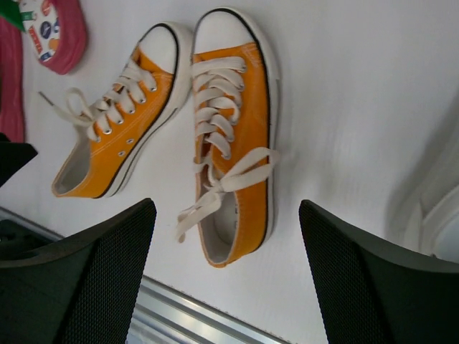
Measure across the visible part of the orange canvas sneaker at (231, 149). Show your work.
Real size ≈ 23.1 cm
Edges: (221, 266), (244, 14)
Size in pixels = √((244 − 221)² + (266 − 14)²) = 253 px
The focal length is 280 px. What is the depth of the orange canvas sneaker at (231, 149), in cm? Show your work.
Distance from the camera = focal length × real size ÷ size in pixels = 280 × 23.1 ÷ 253 = 25.6 cm
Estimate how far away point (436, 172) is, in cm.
20.9
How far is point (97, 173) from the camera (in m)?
0.327
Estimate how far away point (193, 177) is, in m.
0.336
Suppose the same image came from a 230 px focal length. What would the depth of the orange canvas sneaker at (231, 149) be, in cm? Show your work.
Distance from the camera = focal length × real size ÷ size in pixels = 230 × 23.1 ÷ 253 = 21.0 cm
